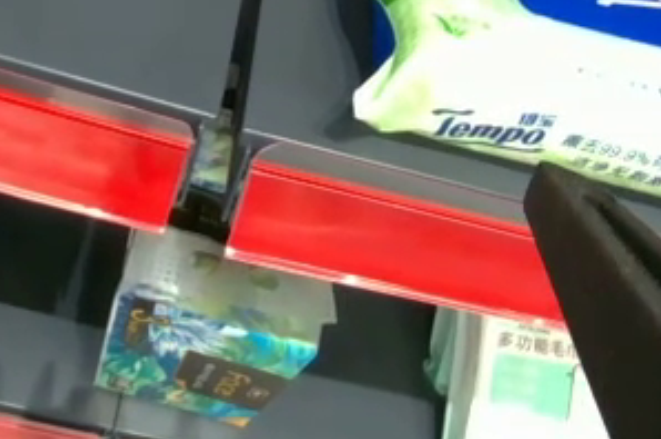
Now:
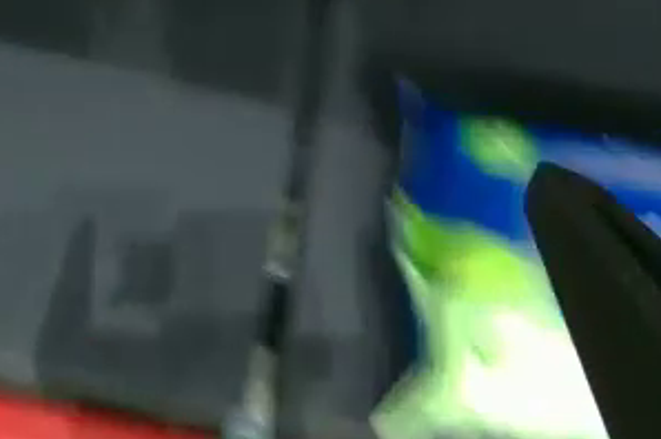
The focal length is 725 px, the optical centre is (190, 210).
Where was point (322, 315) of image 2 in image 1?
[291, 56]
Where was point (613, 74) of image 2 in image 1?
out of view
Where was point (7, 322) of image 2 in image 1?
out of view
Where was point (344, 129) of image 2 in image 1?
out of view
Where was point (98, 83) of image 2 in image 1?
out of view
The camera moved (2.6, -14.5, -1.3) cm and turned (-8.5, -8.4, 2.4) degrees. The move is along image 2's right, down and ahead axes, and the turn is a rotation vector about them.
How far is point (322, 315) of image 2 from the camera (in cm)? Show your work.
Same point in image 1: (291, 56)
Lens distortion: small
Without the rotation = (291, 56) rotated by (8.5, 8.4, -2.4) degrees = (400, -75)
Disparity in y = -75 - 315 = -390 px
Pixels from centre = -75 - 210 = -285 px
Depth = (focal length · move down - pixels from centre · move ahead) / disparity = (725 · (-14.5) - (-285) · (-1.3)) / (-390) = (-10512.5 - 370.5) / (-390) = -10883 / (-390) = 27.9 cm
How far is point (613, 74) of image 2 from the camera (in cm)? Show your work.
Same point in image 1: out of view, so can't triangulate
Estimated depth ≈ 32.8 cm
